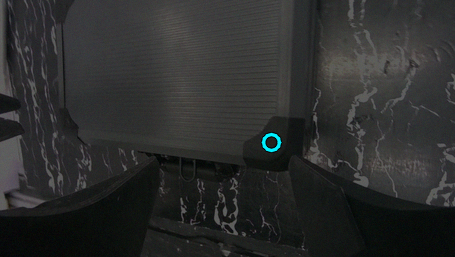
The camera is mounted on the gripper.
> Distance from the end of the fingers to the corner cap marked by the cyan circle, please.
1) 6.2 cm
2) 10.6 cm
1) 6.2 cm
